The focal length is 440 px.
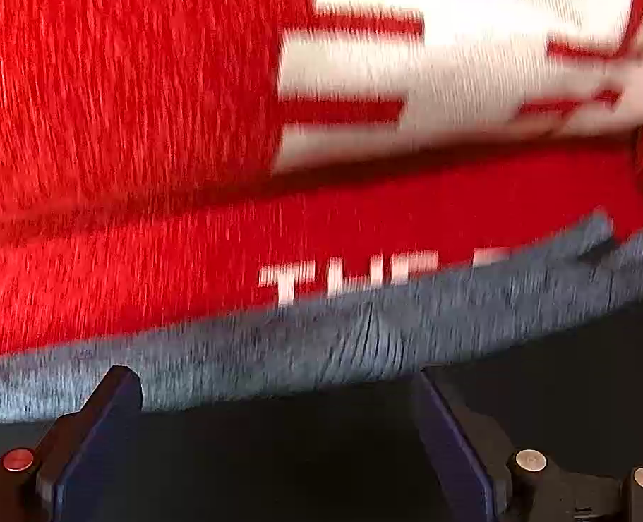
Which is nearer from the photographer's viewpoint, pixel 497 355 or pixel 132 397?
pixel 132 397

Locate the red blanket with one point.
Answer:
(26, 22)

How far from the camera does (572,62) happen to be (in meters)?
0.176

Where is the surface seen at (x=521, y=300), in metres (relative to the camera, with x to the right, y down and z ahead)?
(0.106, 0.021, 0.211)

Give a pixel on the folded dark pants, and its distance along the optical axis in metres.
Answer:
(236,501), 0.154 metres

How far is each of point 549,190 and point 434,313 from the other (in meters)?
0.131

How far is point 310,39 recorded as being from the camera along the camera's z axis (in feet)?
0.461

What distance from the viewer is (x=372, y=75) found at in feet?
0.521

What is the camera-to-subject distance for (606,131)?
0.841 feet

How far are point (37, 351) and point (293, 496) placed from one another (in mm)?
133

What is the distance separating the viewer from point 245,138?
16.8 centimetres

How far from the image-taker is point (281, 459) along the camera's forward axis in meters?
0.163

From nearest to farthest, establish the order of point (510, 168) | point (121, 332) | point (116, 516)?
point (116, 516) < point (121, 332) < point (510, 168)

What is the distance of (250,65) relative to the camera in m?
0.142

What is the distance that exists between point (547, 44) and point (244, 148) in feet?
0.485

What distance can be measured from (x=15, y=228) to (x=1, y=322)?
0.168ft

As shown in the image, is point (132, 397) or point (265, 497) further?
point (265, 497)

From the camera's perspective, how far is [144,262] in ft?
0.643

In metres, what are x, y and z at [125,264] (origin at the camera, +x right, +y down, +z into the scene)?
(-0.094, 0.002, 0.194)
